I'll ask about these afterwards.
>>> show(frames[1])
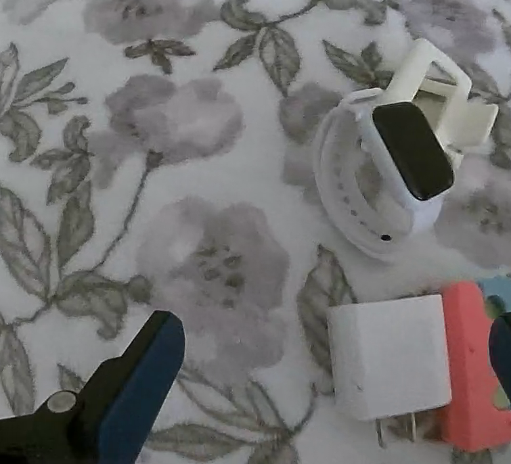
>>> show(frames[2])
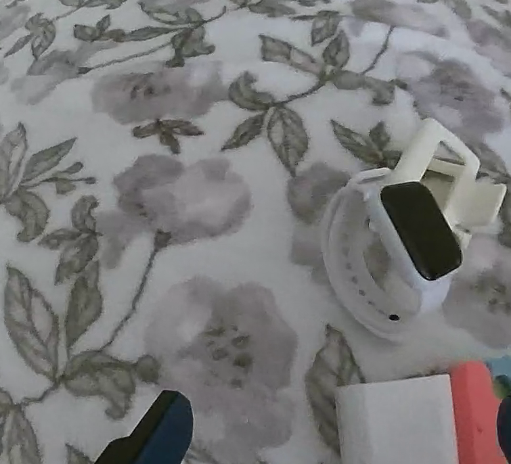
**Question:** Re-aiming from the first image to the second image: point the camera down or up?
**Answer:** Up.

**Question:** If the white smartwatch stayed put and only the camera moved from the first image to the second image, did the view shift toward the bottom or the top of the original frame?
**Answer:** The top.

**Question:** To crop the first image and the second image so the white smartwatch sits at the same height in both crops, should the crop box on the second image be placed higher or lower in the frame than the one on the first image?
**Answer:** Lower.

